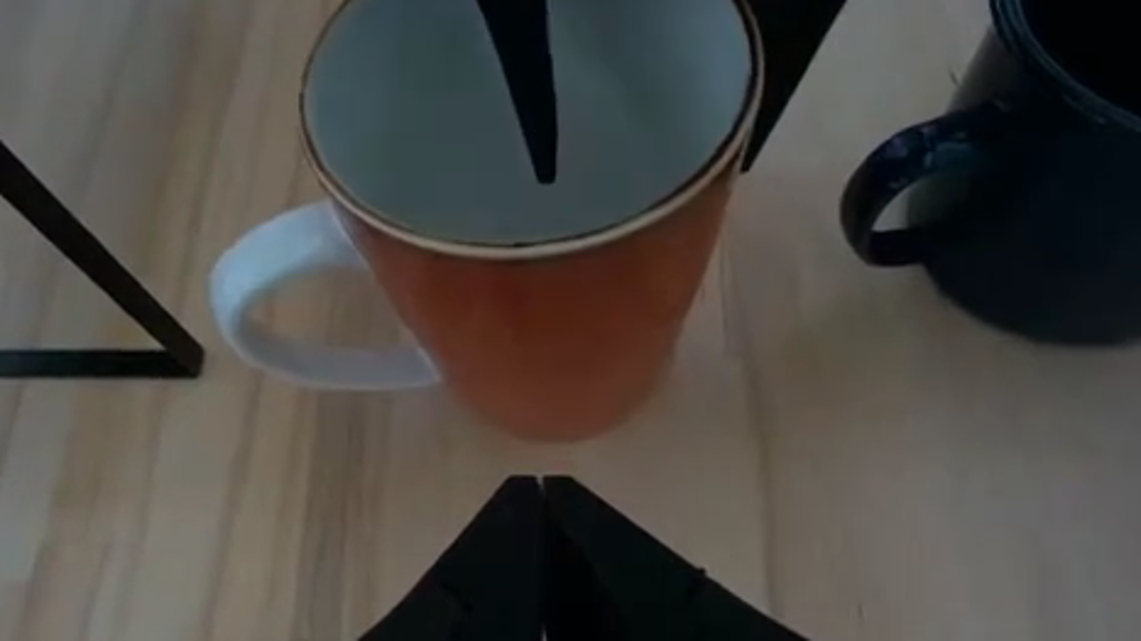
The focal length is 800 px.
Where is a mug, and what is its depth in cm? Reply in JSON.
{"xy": [537, 275], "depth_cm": 14.8}
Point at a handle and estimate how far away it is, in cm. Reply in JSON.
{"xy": [297, 243], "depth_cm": 17.2}
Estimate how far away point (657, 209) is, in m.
0.141
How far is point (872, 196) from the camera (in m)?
0.210
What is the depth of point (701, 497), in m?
0.235
